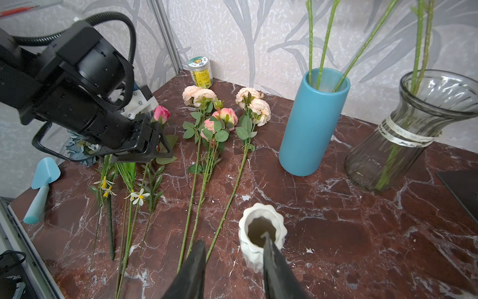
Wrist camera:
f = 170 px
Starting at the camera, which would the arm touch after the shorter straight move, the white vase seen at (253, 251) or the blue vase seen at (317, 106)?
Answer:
The white vase.
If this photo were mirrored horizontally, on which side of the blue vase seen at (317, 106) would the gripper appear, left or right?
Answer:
Right.
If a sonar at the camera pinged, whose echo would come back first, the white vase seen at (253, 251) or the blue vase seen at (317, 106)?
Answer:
The white vase.
